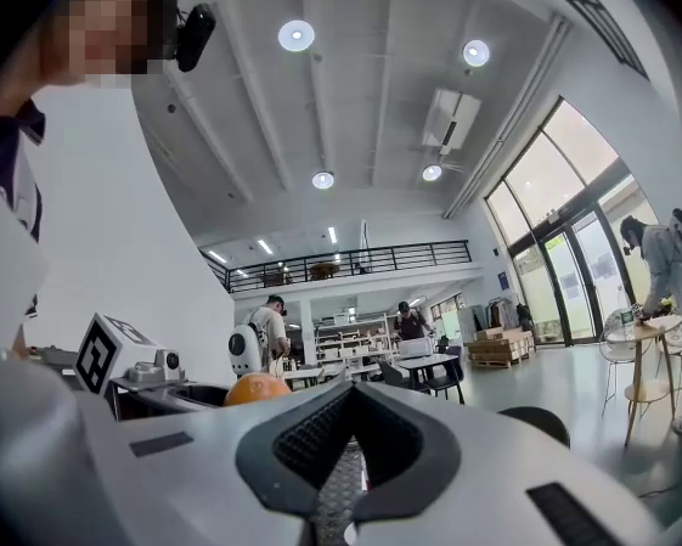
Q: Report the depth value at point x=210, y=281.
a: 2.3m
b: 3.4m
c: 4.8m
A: a
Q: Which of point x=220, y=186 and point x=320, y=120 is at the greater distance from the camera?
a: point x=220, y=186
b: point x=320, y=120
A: a
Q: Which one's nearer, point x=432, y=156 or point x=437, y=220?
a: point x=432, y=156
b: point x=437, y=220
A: a
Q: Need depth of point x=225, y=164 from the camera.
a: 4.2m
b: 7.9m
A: a
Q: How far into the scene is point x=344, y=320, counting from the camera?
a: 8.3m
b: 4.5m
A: b
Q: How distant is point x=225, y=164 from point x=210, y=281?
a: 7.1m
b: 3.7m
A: b
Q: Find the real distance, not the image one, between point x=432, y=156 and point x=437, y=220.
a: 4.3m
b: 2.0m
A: b
